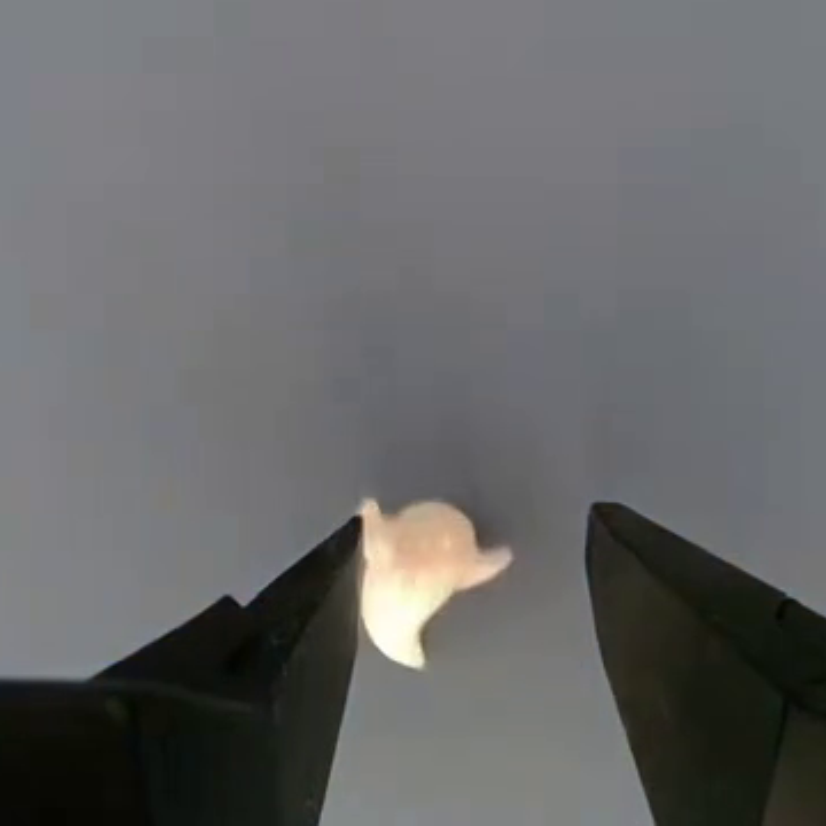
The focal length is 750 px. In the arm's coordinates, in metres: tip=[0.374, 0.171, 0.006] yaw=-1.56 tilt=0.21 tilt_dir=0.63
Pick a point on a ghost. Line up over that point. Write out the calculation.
Ghost: pixel (425, 560)
Spot straight below the gripper: (473, 530)
Gap right in the picture ≈ -0.008 m
Gap up in the picture ≈ -0.005 m
Picture right, in the arm's axes = (cos(yaw), sin(yaw)) = (cos(-1.56), sin(-1.56)) = (0.011, -1.000)
Picture up, in the arm's axes = (-sin(yaw), cos(yaw)) = (1.000, 0.011)
Move = gap right · picture right + gap up · picture up = -0.008 · (0.011, -1.000) + (-0.005) · (1.000, 0.011) = (-0.005, 0.008) m
New position = tip + move = (0.374, 0.171) + (-0.005, 0.008) = (0.369, 0.179) m
Distance to move = √((-0.005)² + 0.008²) = 0.009 m
Lined up before moving (within 0.02 m)? 0.009 < 0.02, so yes
